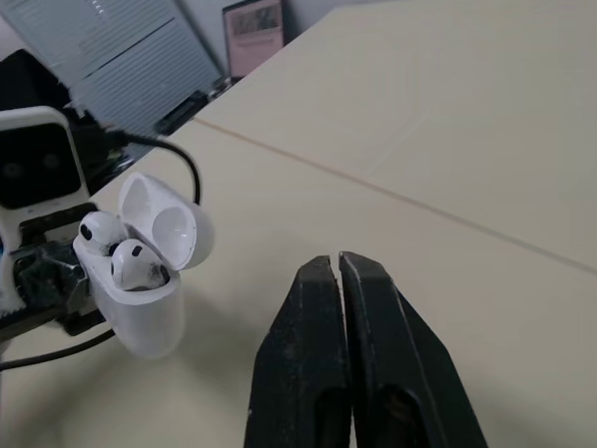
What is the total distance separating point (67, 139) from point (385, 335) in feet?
0.664

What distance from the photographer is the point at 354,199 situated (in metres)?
0.371

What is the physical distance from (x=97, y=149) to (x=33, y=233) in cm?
5.7

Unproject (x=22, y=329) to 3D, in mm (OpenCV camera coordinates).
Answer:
(-140, 54, 198)

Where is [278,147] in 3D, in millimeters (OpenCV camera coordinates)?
(-27, -101, 518)

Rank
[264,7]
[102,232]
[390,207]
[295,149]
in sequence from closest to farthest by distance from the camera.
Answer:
1. [102,232]
2. [390,207]
3. [295,149]
4. [264,7]

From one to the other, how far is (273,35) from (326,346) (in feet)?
3.461

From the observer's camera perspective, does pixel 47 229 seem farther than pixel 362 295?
Yes

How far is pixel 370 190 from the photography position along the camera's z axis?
36.8 centimetres

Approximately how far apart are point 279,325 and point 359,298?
0.052 feet

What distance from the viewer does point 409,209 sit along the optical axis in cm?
32.7

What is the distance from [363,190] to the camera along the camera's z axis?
1.224ft

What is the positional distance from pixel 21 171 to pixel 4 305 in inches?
2.82

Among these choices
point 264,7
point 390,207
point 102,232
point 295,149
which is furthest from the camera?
point 264,7

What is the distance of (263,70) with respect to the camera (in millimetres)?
782

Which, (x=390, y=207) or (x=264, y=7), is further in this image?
(x=264, y=7)

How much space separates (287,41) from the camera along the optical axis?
992 millimetres

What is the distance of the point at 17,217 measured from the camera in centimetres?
20.2

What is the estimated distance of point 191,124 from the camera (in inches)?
29.24

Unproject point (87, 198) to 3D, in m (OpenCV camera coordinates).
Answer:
(-0.119, -0.015, 0.221)

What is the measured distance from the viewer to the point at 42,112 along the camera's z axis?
0.194m

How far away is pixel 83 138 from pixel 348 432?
0.215m

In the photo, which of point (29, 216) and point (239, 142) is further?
point (239, 142)
